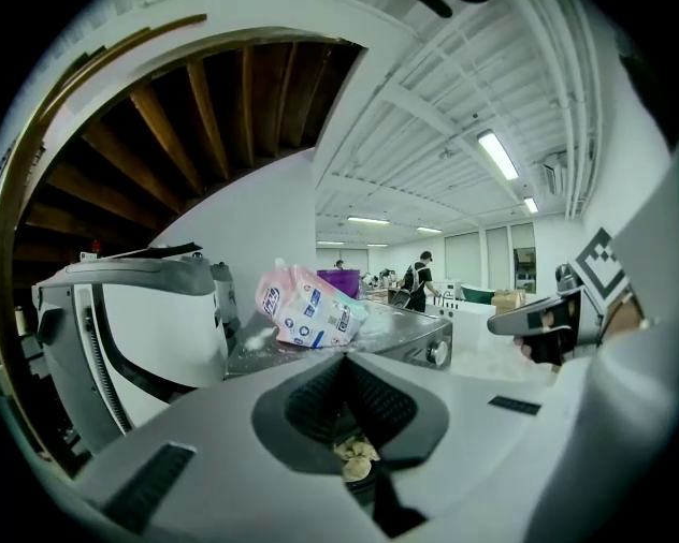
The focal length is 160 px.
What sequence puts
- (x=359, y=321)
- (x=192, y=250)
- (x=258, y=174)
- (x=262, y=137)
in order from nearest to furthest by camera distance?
(x=359, y=321)
(x=192, y=250)
(x=262, y=137)
(x=258, y=174)

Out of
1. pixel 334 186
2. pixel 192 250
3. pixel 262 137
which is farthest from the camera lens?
pixel 334 186

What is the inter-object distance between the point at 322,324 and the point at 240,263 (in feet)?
4.695

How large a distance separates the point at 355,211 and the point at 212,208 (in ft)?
11.018

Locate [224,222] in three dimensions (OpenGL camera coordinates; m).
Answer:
(-1.100, 0.472, -1.324)

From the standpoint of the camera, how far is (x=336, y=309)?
1.167 feet

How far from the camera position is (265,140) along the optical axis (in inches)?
46.31

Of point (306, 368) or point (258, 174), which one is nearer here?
point (306, 368)

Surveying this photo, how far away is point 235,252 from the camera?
139.0 centimetres

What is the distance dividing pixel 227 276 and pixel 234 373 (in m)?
1.088

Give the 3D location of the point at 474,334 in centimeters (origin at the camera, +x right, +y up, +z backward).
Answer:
(211.9, -97.9, -199.5)

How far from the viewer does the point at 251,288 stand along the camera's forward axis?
146.7 centimetres

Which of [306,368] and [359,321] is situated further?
[359,321]

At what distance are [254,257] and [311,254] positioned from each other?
61.2 cm

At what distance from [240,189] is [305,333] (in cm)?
168.5

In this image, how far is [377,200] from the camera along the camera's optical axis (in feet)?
10.765

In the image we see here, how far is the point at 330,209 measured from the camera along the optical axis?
3.917 meters

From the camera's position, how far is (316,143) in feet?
5.178

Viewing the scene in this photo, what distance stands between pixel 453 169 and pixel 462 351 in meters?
2.854

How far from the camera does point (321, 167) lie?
189.1cm

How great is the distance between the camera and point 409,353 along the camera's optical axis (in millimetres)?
328

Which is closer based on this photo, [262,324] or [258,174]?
[262,324]

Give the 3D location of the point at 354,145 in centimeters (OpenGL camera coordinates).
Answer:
(17.9, 160.1, -174.7)
